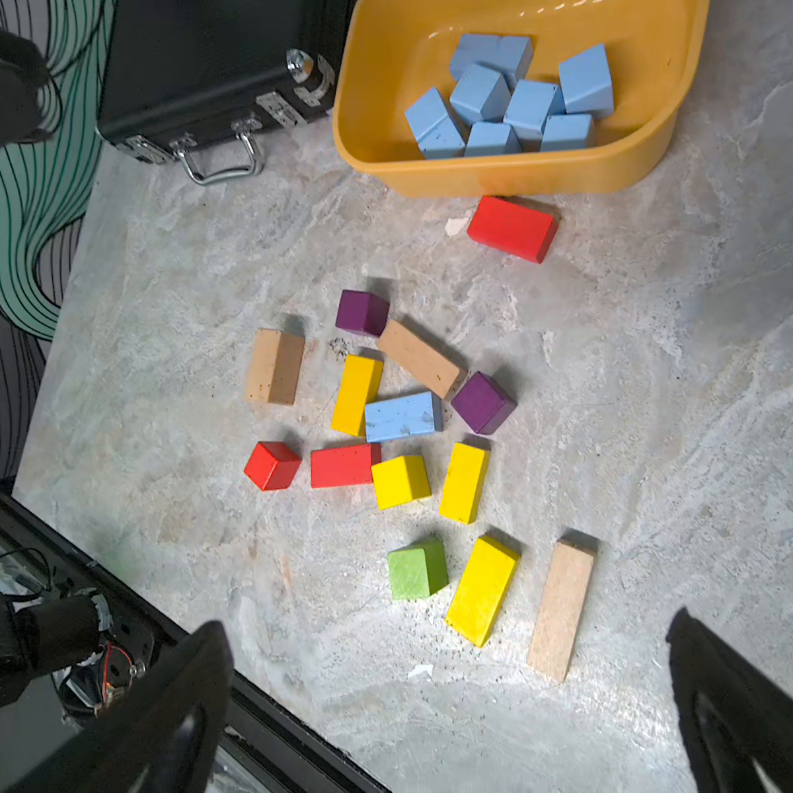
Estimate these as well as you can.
Which side of the yellow bar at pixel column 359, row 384 needs a block so the purple cube at pixel column 478, row 403 can't slide sideways into it, left or right, from the camera's view? Format: JSON -> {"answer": "right"}
Hand placement for shoving the yellow bar away from the gripper: left or right side of it, from the camera's view? Format: JSON -> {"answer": "right"}
